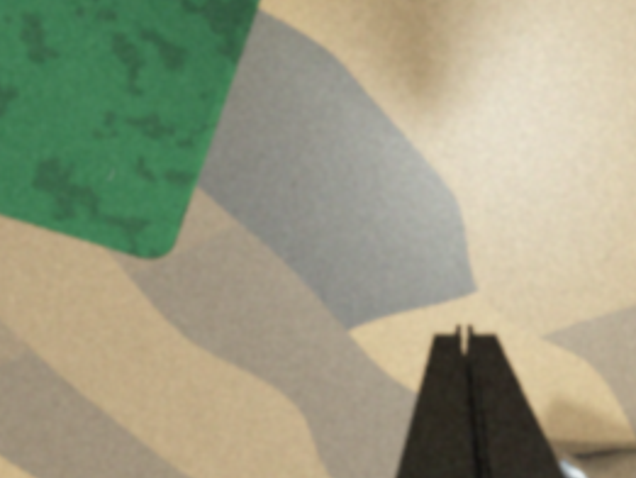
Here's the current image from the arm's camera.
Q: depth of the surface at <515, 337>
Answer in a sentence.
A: The camera is separated from the surface at <515, 337> by 16.0 cm.
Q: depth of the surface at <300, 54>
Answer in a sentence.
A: The camera is separated from the surface at <300, 54> by 13.2 cm.
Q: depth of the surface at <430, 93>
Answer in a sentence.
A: The camera is separated from the surface at <430, 93> by 13.4 cm.
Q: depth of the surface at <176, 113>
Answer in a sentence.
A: The camera is separated from the surface at <176, 113> by 10.4 cm.
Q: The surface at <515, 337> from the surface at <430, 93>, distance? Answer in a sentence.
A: The surface at <430, 93> lies at a distance from the surface at <515, 337> of about 4.7 cm.
